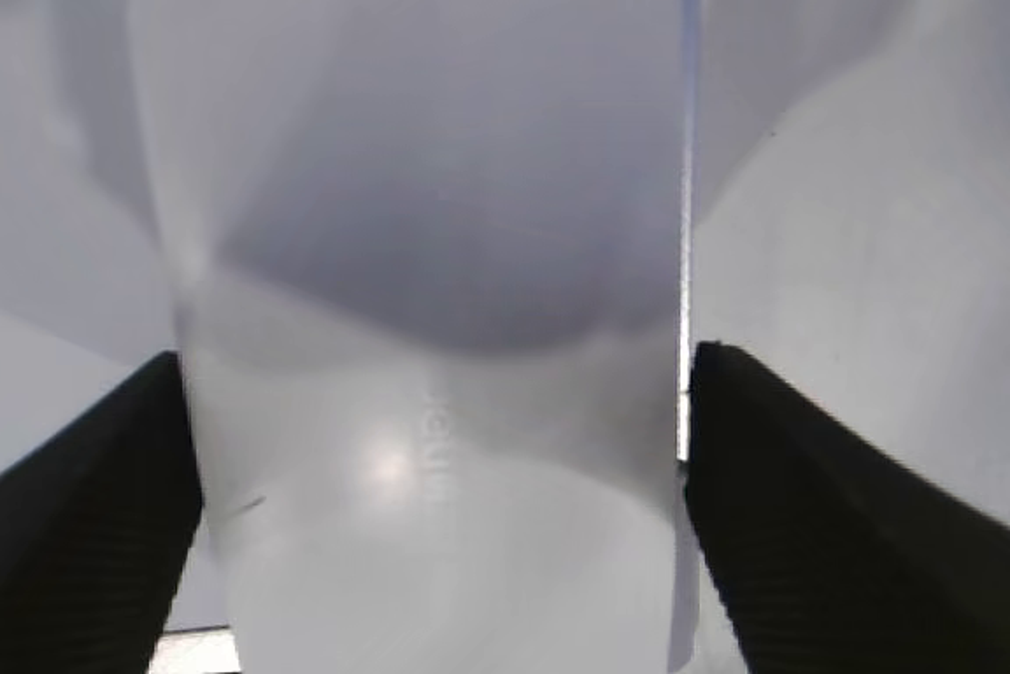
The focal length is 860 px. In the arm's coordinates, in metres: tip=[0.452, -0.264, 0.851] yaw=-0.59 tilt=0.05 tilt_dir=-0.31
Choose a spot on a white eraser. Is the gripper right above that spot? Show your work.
White eraser: pixel (416, 236)
Where the gripper would land: (444, 401)
Gap right in the picture ≈ -0.004 m
Gap up in the picture ≈ 0.029 m
Picture right, in the arm's axes = (cos(yaw), sin(yaw)) = (cos(-0.59), sin(-0.59)) = (0.831, -0.556)
Picture up, in the arm's axes = (-sin(yaw), cos(yaw)) = (0.556, 0.831)
Move = gap right × picture right + gap up × picture up = -0.004 × (0.831, -0.556) + 0.029 × (0.556, 0.831) = (0.013, 0.026) m
Target = tip + move = (0.452, -0.264) + (0.013, 0.026) = (0.465, -0.238) m
Length of the move = √(0.013² + 0.026²) = 0.029 m
Lined up (within 0.02 m)? 0.029 ≥ 0.02, so no
